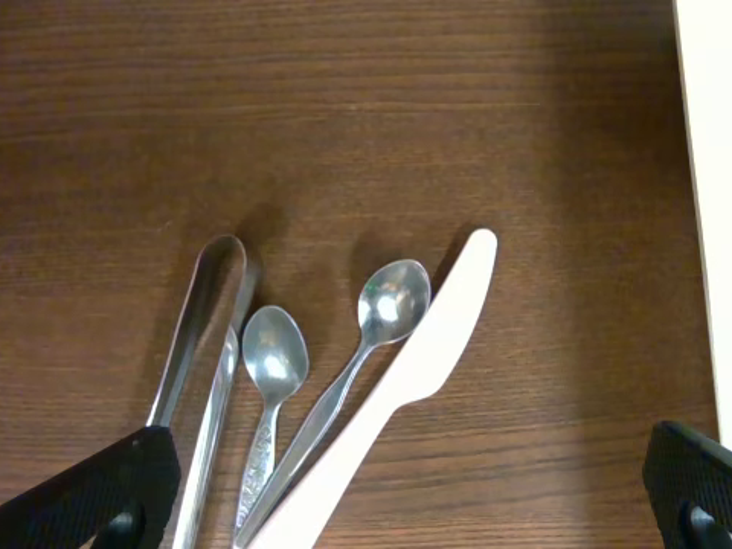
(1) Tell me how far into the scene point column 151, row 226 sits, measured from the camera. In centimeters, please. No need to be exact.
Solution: Around 23 centimeters.
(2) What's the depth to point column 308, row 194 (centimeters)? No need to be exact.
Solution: About 22 centimeters from the camera.
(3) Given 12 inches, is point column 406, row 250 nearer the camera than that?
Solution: Yes
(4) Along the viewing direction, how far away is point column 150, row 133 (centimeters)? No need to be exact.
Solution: The depth is 23 centimeters.
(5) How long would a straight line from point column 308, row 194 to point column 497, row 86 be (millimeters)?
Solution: ~96 millimeters
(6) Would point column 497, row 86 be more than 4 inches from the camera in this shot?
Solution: Yes
